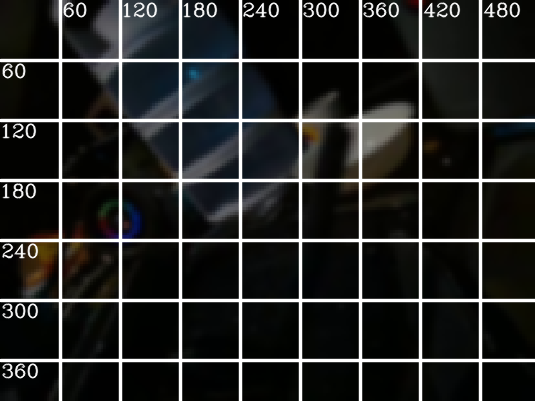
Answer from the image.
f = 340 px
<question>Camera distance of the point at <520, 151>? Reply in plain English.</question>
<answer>13.5 inches or so.</answer>
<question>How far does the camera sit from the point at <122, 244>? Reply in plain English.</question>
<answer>Looks like 23.6 inches.</answer>
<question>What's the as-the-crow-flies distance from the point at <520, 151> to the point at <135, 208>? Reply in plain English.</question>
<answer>22.0 inches or so.</answer>
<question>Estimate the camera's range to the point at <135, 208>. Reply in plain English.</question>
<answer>I'd say 23.3 inches.</answer>
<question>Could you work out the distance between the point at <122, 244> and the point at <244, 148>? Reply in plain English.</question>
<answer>11.1 inches or so.</answer>
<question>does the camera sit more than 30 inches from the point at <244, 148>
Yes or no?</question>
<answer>no</answer>
